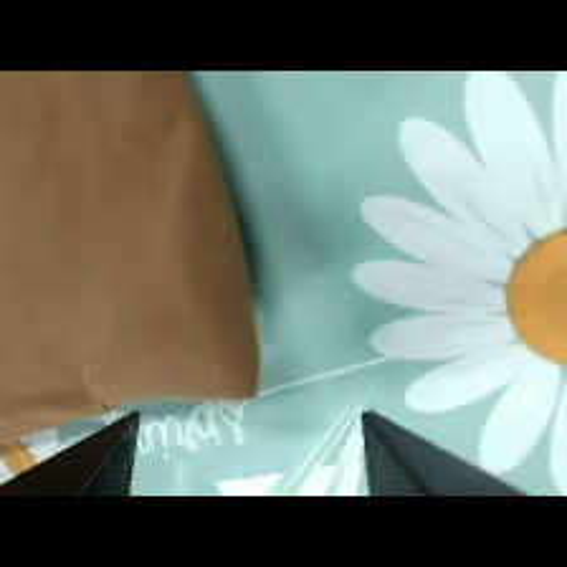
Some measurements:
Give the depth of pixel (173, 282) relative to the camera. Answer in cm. It's 21.7 cm away.
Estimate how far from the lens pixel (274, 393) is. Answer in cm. It's about 23.0 cm away.
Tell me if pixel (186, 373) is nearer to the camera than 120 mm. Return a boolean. false
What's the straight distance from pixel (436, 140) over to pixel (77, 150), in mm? About 132 mm, straight-line.
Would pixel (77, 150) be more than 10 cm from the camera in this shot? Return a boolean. true
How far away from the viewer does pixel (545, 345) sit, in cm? 16.5 cm.
